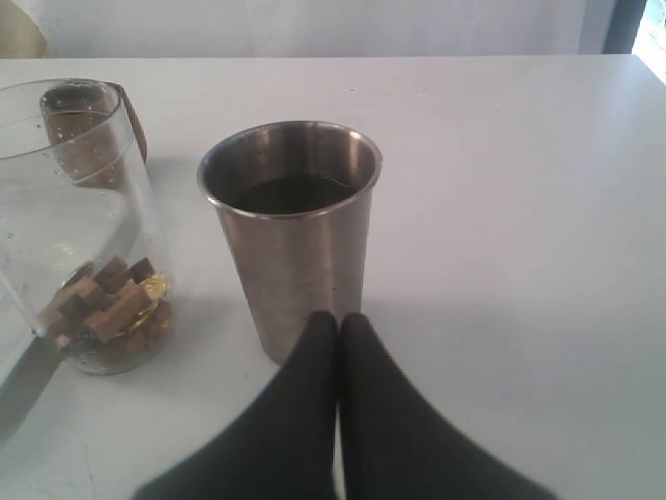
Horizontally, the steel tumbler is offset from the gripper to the left.
